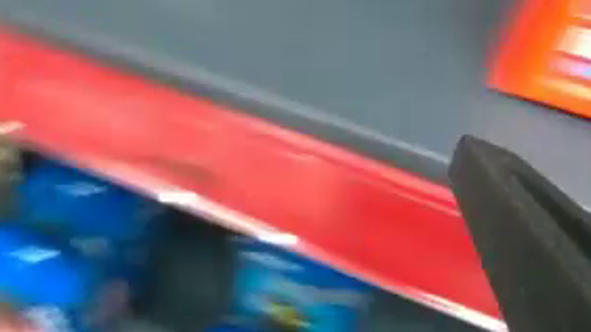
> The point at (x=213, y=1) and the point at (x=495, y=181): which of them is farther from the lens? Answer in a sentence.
Between the point at (x=213, y=1) and the point at (x=495, y=181), the object deeper in the scene is the point at (x=213, y=1).
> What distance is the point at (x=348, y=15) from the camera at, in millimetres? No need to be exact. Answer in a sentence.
The point at (x=348, y=15) lies at roughly 280 millimetres from the camera.
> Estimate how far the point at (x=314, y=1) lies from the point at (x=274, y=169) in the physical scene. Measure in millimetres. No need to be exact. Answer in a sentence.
The straight-line distance between the point at (x=274, y=169) and the point at (x=314, y=1) is 77 millimetres.
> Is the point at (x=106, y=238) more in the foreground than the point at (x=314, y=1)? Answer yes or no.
no
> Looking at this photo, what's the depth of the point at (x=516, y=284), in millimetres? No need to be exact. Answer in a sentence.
From where the picture was taken, the point at (x=516, y=284) is about 112 millimetres away.
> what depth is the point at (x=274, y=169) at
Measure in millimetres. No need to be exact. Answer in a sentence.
By my estimate, the point at (x=274, y=169) is 247 millimetres from the camera.
